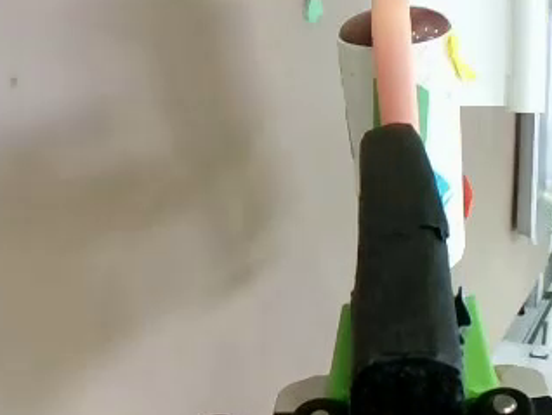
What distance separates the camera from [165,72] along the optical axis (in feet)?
0.759

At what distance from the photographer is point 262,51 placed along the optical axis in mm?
283

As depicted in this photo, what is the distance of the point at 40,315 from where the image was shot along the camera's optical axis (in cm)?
19.5

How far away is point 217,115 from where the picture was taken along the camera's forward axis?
0.261m

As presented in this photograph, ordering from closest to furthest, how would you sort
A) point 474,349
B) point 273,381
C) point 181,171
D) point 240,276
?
point 474,349 → point 181,171 → point 240,276 → point 273,381

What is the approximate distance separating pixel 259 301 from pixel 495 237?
1.682ft

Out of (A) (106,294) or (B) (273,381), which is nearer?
(A) (106,294)

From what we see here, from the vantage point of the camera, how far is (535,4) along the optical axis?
37.5 centimetres

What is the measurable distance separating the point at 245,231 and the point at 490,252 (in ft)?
1.677

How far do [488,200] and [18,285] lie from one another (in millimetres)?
590

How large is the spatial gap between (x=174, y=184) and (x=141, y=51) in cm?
5.4

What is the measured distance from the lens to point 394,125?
0.554 ft

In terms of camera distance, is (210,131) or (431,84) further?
(210,131)

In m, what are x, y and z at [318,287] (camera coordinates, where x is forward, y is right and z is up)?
(0.352, 0.023, -0.045)

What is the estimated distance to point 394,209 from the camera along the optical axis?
5.46 inches

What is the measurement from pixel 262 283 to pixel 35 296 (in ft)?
0.439

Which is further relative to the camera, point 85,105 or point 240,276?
point 240,276

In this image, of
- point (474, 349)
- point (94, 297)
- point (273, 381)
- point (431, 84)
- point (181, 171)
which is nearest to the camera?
point (474, 349)

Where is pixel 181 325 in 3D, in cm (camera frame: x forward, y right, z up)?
(25.5, -4.0, -4.9)

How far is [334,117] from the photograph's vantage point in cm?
34.6

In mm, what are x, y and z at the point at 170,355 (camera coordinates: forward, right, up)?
(251, -44, -60)

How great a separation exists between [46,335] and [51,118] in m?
0.070

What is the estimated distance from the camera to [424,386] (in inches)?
3.95
